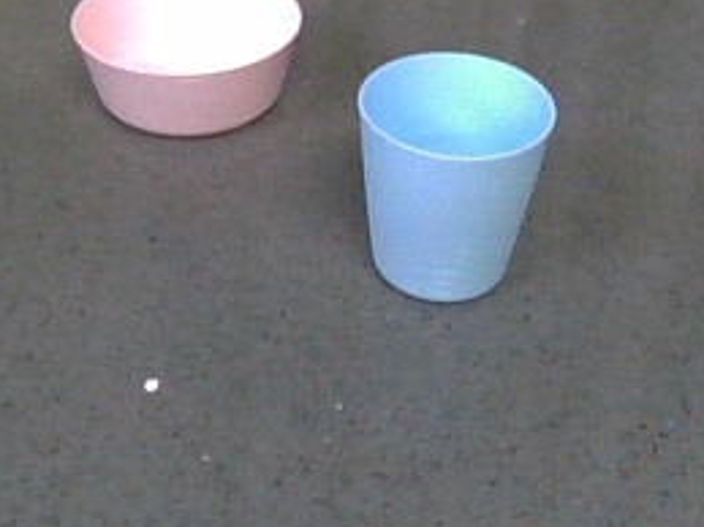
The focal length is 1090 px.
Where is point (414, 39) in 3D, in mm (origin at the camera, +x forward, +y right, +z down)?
(665, 38, -139)

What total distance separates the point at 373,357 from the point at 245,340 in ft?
0.170

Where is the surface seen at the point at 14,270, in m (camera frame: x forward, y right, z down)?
(0.470, -0.149, 0.003)

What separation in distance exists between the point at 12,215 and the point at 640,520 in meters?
0.302

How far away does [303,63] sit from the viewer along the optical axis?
0.633 metres

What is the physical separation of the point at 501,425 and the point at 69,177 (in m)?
0.247

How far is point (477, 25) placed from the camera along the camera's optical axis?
0.682 meters

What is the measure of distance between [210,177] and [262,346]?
0.409 ft

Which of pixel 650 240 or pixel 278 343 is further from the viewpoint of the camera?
pixel 650 240

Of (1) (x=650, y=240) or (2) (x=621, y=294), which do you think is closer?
(2) (x=621, y=294)

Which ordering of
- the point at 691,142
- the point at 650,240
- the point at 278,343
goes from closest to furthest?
the point at 278,343
the point at 650,240
the point at 691,142

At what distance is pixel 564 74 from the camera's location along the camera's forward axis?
2.091ft

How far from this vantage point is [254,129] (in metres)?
0.572

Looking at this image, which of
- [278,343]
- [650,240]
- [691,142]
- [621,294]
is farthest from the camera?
[691,142]

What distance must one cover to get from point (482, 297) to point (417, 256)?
0.040 meters

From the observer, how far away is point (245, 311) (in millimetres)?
458

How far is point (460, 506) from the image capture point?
1.266ft

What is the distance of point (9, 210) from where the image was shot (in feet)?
1.654

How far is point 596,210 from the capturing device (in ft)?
1.736

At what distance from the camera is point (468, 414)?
1.379 ft

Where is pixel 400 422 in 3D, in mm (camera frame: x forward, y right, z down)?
(416, 17, 58)

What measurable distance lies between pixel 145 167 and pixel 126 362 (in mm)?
140

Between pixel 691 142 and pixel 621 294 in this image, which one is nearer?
pixel 621 294
